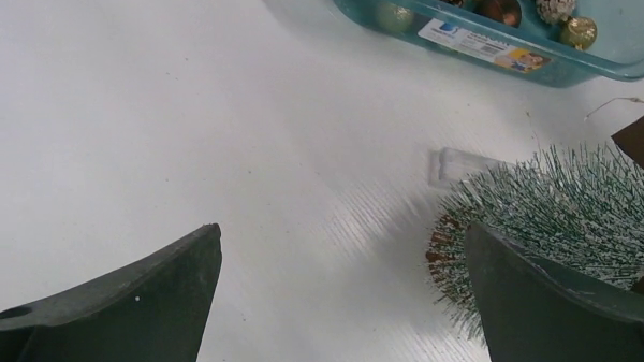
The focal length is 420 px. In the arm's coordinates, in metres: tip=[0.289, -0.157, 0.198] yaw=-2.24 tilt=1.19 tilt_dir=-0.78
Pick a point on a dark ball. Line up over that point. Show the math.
Dark ball: pixel (501, 8)
Going straight down, the gripper lands at: (279, 275)
Offset right in the picture ≈ 0.201 m
Offset up in the picture ≈ 0.258 m
Picture right, in the arm's axes = (cos(yaw), sin(yaw)) = (cos(-2.24), sin(-2.24)) = (-0.620, -0.784)
Picture up, in the arm's axes = (-sin(yaw), cos(yaw)) = (0.784, -0.620)
Move = offset right × picture right + offset up × picture up = 0.201 × (-0.620, -0.784) + 0.258 × (0.784, -0.620) = (0.078, -0.318) m
New position = tip + move = (0.289, -0.157) + (0.078, -0.318) = (0.367, -0.475) m
Length of the move = √(0.078² + (-0.318)²) = 0.327 m
Lined up before moving (within 0.02 m)? 0.327 ≥ 0.02, so no
